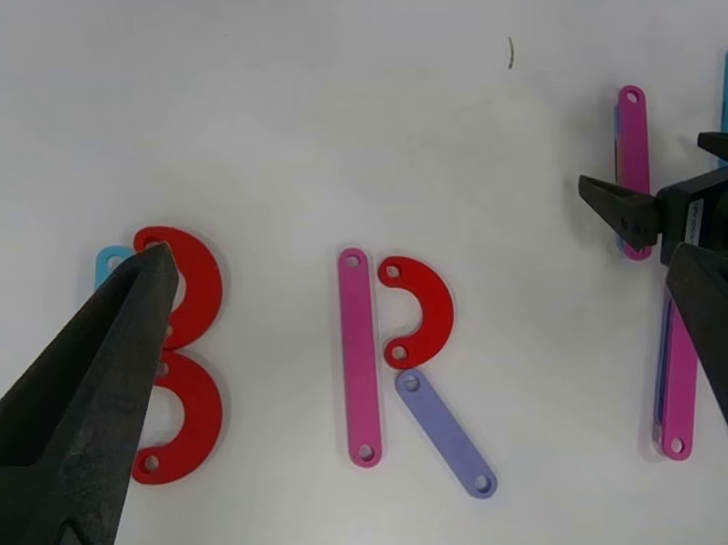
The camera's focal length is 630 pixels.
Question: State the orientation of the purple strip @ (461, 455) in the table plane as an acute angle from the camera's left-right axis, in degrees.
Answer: 55

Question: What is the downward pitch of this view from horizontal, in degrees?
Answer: 71

